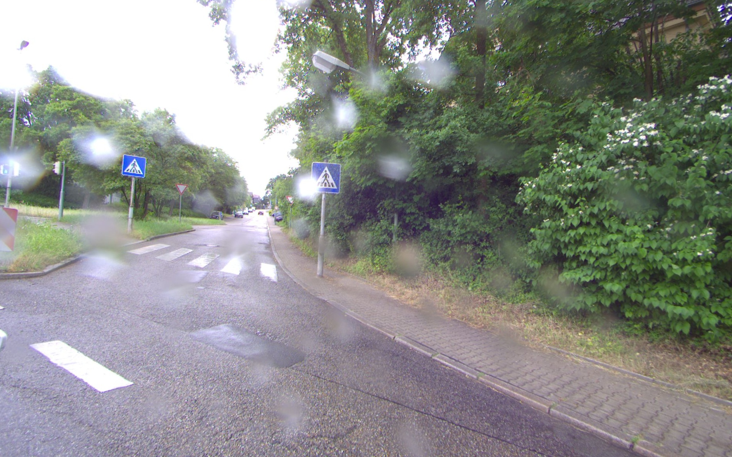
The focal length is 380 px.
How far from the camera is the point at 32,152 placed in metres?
37.8

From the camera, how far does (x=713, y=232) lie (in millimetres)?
4648

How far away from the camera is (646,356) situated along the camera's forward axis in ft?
17.2

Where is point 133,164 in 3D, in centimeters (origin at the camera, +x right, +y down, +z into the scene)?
(-980, -259, 1621)

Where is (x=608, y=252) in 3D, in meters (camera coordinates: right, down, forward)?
(3.52, 0.34, 5.56)

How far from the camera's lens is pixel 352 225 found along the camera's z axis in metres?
15.0

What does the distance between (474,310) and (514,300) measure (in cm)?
87

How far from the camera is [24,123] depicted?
133 ft

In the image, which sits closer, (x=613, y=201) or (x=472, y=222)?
(x=613, y=201)

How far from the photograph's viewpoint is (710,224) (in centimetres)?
537

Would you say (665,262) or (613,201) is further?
(613,201)

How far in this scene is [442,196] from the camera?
483 inches

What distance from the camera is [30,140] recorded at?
36047 mm

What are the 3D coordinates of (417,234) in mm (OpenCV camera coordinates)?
(1518, 175, 11322)

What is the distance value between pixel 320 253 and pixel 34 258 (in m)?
9.19

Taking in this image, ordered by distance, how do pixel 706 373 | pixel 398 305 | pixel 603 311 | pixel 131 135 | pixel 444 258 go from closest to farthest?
pixel 706 373
pixel 603 311
pixel 398 305
pixel 444 258
pixel 131 135

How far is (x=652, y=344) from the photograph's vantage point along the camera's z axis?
217 inches

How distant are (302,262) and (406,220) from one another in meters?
4.90

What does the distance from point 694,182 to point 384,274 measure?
7.06 meters

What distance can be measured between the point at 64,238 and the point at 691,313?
1253 cm

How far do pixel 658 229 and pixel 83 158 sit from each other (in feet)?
69.1

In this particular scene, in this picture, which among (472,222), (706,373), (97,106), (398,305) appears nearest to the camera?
(706,373)

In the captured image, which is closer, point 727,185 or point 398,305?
point 727,185
